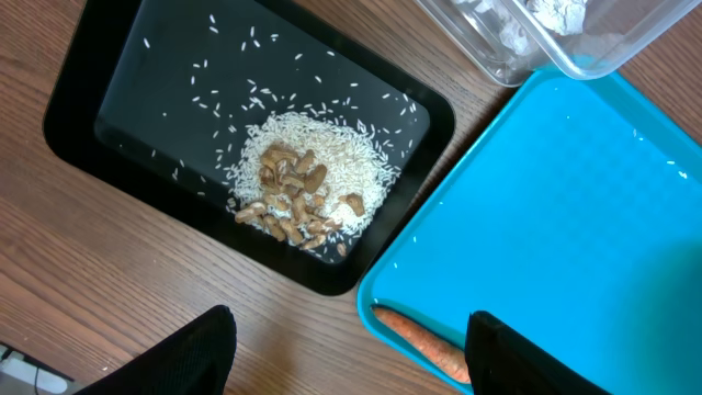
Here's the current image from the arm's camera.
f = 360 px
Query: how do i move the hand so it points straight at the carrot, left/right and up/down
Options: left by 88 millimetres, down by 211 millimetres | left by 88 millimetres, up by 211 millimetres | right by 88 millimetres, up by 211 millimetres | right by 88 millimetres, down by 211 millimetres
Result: right by 88 millimetres, down by 211 millimetres
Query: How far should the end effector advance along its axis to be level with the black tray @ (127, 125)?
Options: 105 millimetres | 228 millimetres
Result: 228 millimetres
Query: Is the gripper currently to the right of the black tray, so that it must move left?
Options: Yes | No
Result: Yes
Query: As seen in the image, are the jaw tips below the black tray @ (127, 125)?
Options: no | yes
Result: yes
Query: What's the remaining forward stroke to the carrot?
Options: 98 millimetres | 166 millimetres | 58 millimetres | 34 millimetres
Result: 166 millimetres
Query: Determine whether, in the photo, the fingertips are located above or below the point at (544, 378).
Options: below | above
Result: above
